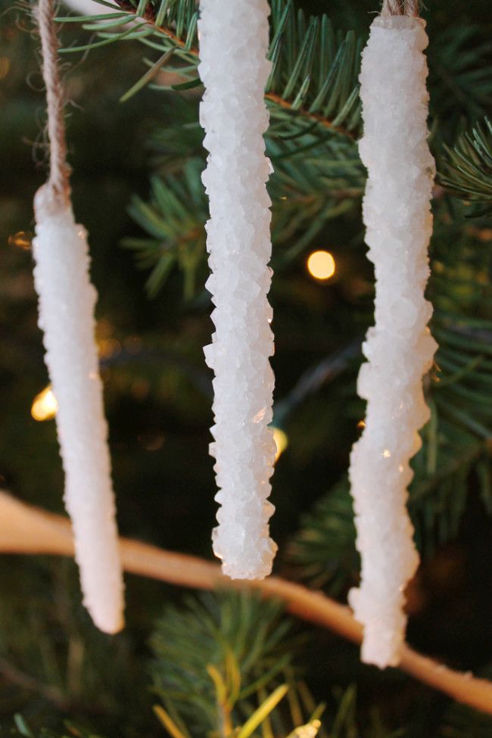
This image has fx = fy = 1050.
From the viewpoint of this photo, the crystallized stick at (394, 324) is 8.3 in away.
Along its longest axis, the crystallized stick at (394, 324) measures 5.1 in.
